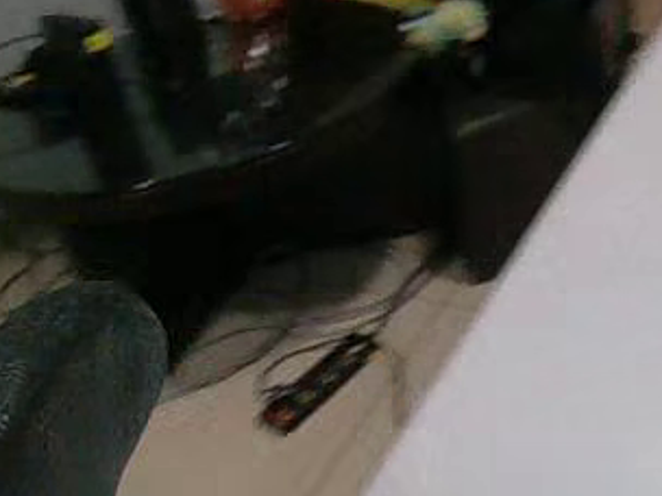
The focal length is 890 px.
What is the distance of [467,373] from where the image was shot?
13.59 inches

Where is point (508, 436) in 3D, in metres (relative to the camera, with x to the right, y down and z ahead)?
(0.064, 0.068, 0.317)

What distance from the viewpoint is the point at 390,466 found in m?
0.313

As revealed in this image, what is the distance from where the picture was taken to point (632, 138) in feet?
1.538

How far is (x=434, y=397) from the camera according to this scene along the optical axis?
33.7 cm

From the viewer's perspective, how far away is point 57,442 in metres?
0.073

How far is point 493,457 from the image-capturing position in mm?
310

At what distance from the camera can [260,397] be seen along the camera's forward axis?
118.0cm

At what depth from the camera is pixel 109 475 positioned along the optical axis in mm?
85

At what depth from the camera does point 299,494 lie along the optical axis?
1030 mm
